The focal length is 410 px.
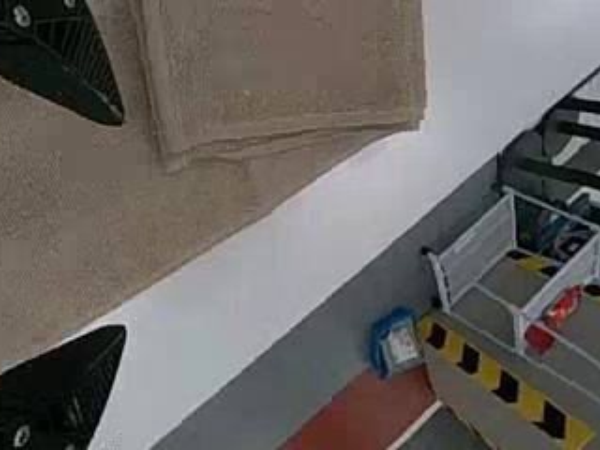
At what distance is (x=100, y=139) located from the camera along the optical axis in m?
0.239

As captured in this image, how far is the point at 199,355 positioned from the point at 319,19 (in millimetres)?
284

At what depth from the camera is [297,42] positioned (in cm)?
27.5

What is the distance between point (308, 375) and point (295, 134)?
1639 mm

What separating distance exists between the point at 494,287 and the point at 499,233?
0.923 ft

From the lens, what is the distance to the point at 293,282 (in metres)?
0.380

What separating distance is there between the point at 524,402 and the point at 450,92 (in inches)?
68.42

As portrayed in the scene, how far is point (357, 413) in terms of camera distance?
2118 mm

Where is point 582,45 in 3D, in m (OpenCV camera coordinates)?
(0.335, -0.214, 0.492)

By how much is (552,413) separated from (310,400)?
0.972 meters

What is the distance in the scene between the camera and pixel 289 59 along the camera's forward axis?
0.277 meters

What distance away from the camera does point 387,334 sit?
1.885m

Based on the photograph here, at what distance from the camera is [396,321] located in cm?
186.6

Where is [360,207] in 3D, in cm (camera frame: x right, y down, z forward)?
(5.8, -1.7, 39.1)

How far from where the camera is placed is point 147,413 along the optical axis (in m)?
0.345

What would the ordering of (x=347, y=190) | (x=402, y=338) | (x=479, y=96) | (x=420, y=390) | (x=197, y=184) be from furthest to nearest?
(x=420, y=390), (x=402, y=338), (x=479, y=96), (x=347, y=190), (x=197, y=184)

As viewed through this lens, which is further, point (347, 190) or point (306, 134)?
point (347, 190)

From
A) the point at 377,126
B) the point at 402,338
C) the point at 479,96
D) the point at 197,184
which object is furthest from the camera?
the point at 402,338

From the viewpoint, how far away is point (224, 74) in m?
0.256

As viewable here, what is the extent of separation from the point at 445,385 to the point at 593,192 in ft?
4.920

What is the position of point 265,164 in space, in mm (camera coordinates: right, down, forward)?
(-26, -45, 303)

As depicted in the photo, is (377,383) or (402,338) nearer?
(402,338)

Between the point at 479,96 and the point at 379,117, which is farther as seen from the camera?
the point at 479,96
